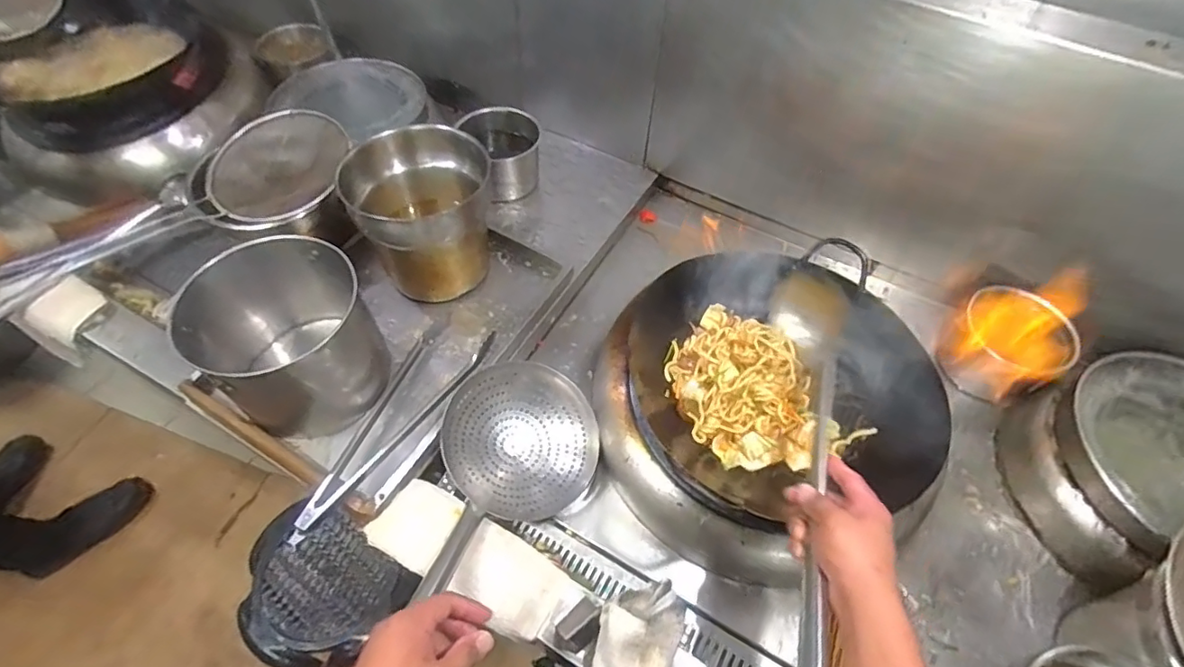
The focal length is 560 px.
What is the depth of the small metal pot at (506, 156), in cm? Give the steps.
Endpoints: (496, 106), (496, 202)
Actual size: about 20.3 cm
Size in the image = 202 - 106 = 96 px
Distance from the camera = focal length * actual size / size in the image = 560 * 20.3 / 96 = 118.4 cm
